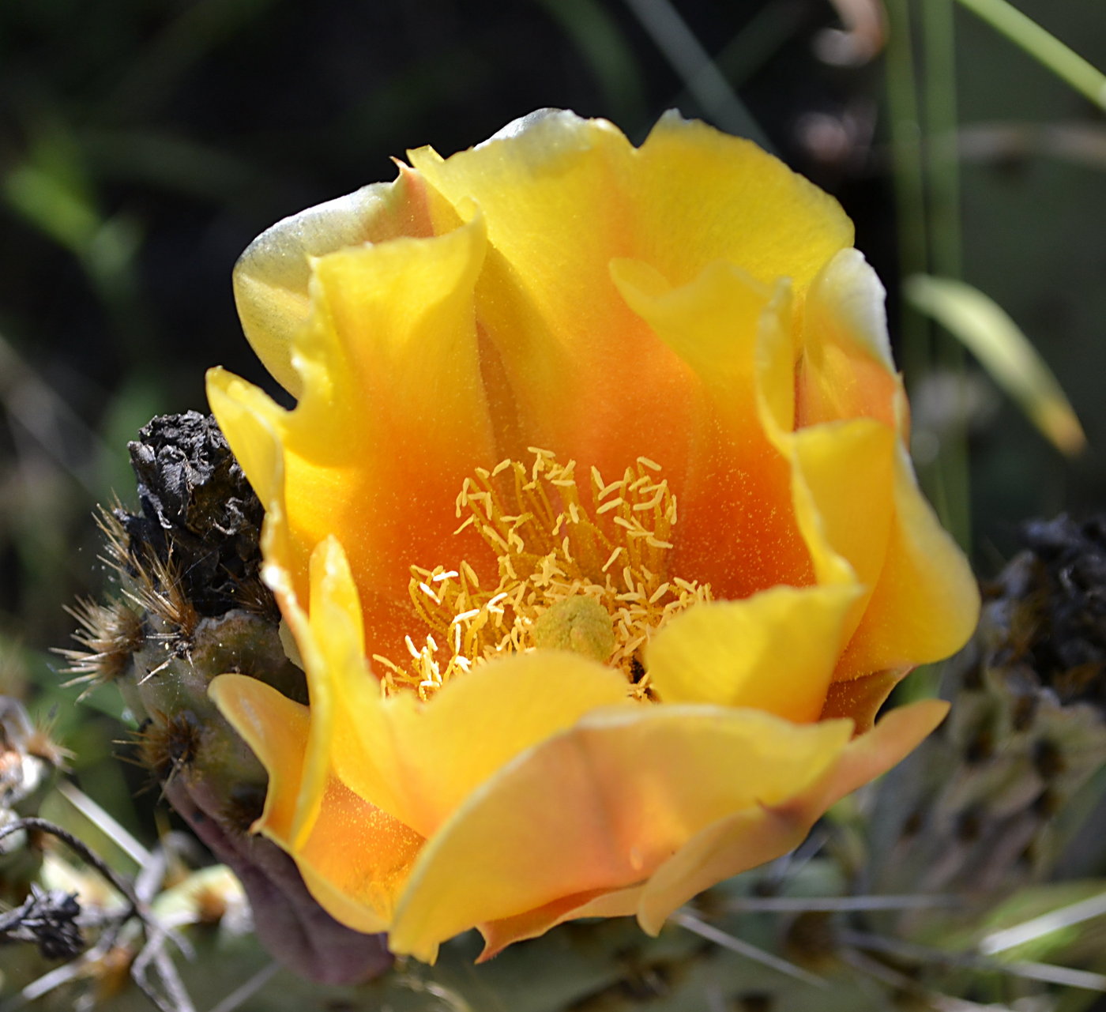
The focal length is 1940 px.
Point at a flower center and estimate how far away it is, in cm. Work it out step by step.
Position in the image: (552, 573)
Edge pixels: (376, 656), (675, 520)
Size in the image = √((675 - 376)² + (656 - 520)²) = 328 px
Physical size ≈ 3.2 cm
Depth = focal length × physical size / size in the image = 1940 × 3.2 / 328 = 18.9 cm
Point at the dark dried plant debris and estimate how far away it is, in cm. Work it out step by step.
Position in the image: (196, 513)
Edge pixels: (160, 416), (231, 606)
Size in the image = √((231 - 160)² + (606 - 416)²) = 203 px
Physical size ≈ 1.7 cm
Depth = focal length × physical size / size in the image = 1940 × 1.7 / 203 = 16.2 cm
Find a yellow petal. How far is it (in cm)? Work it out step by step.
Position in the image: (603, 812)
Edge pixels: (397, 908), (848, 722)
Size in the image = √((848 - 397)² + (908 - 722)²) = 488 px
Physical size ≈ 3.5 cm
Depth = focal length × physical size / size in the image = 1940 × 3.5 / 488 = 13.9 cm
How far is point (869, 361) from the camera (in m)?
0.150
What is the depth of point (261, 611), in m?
0.161
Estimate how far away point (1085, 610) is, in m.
0.174
